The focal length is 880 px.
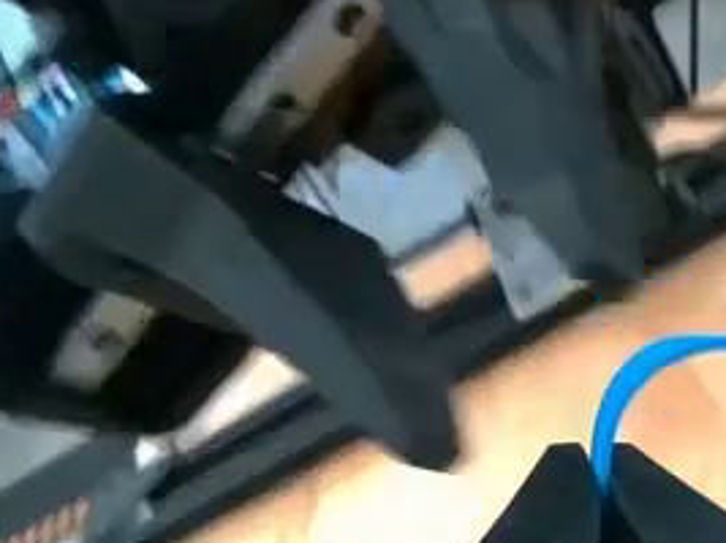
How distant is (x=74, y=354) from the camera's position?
18.2 cm

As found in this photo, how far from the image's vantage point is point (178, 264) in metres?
0.15

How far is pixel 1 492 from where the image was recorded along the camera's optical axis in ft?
10.49

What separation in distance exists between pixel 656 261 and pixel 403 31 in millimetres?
373

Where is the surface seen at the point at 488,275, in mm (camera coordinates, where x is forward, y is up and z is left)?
(525, -3, -76)

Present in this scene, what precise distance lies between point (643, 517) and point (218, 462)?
0.50m

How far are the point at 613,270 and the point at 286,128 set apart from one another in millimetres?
83

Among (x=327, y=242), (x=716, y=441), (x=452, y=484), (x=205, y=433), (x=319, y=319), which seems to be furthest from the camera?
(x=205, y=433)

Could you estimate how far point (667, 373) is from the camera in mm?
391

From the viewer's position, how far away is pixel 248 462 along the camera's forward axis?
52.4 centimetres

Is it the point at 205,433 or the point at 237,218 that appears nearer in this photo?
the point at 237,218

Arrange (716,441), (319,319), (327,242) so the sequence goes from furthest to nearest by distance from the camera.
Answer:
(716,441)
(327,242)
(319,319)

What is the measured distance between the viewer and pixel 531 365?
0.46 m

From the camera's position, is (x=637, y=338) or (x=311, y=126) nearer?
(x=311, y=126)

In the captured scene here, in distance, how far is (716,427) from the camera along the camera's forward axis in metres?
0.35

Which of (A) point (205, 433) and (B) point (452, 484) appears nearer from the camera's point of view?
(B) point (452, 484)

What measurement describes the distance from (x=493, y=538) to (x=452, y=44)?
0.07 meters

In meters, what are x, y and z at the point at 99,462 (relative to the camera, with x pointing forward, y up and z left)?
(2.918, -0.610, 0.814)

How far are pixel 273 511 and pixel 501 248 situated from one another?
0.670ft

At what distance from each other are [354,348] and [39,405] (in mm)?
88

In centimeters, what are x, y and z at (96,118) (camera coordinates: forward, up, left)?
(14.7, 2.3, 4.0)

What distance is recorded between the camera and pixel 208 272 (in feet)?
0.47

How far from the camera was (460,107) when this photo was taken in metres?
0.12
